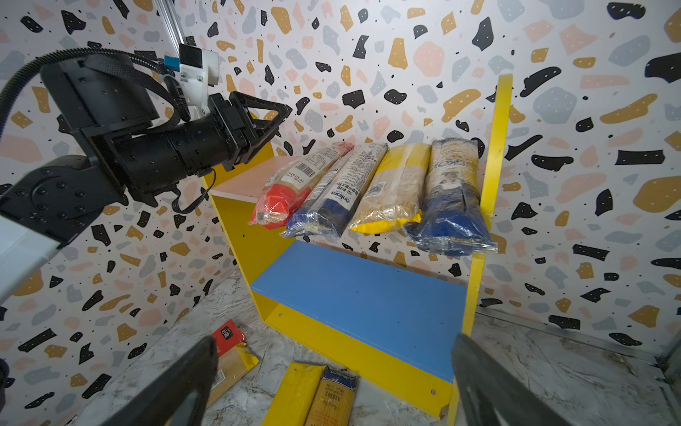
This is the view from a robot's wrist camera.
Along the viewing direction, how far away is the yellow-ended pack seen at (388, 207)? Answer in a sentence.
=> In this image, the depth of the yellow-ended pack seen at (388, 207) is roughly 26.2 cm.
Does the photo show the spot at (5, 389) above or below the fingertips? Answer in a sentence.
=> The spot at (5, 389) appears below the fingertips in the photo.
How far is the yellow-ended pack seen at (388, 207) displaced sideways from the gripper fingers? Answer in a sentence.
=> The lateral move that lines the hand up with the yellow-ended pack seen at (388, 207) is 6.2 cm right.
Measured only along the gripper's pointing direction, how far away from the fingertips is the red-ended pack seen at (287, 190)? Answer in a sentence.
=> In the gripper's forward direction, the gap from the tips to the red-ended pack seen at (287, 190) measures 25.0 cm.
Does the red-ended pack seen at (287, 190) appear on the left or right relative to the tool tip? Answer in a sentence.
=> Relative to the gripper, the red-ended pack seen at (287, 190) is on the left.
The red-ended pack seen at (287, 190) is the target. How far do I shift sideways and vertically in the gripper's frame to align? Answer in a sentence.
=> To center the red-ended pack seen at (287, 190) on the tool axis, the gripper moves 6.4 cm left and 3.9 cm down.
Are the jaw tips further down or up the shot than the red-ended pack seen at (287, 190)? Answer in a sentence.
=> In the shot, the jaw tips appear further down.
